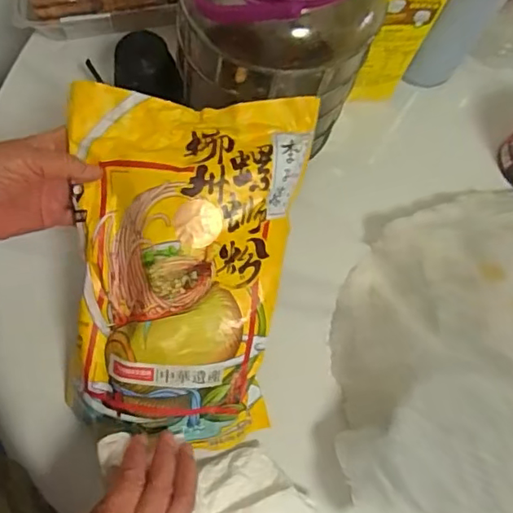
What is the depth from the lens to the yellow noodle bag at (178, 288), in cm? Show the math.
Opposite edges: (195, 110), (195, 449)
Real size across the line of sight ~ 27.0 cm
Apparent size = 449 - 110 = 339 px
Focal length ~ 550 px
Distance from the camera = focal length * real size / apparent size = 550 * 27.0 / 339 = 43.8 cm
